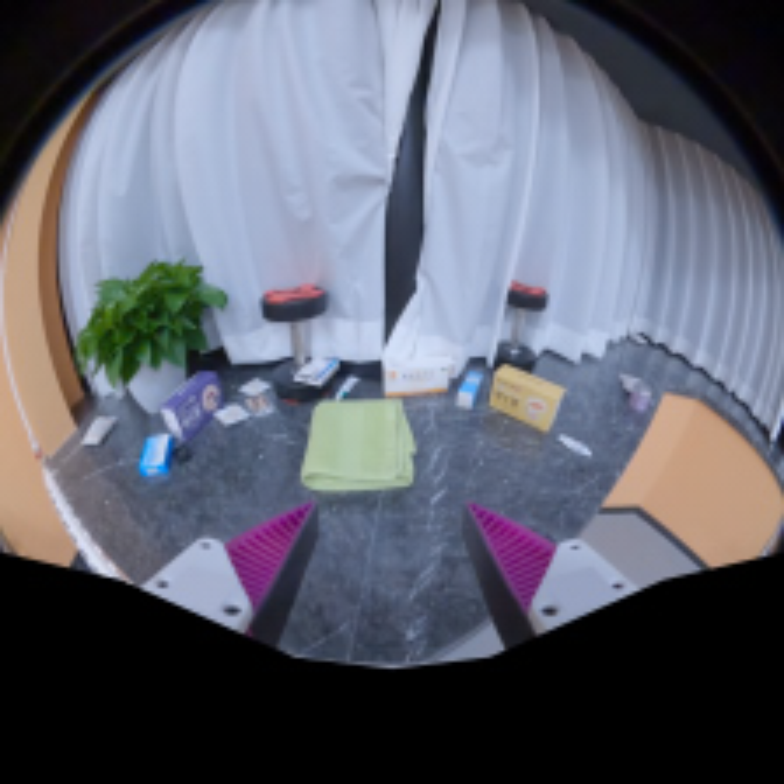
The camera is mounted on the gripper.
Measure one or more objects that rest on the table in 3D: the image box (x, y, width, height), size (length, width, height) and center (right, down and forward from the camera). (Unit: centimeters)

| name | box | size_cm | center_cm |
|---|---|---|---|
| green folded towel | [301, 399, 115, 91] | [20.4, 17.6, 6.8] | [-5.8, 9.7, 58.1] |

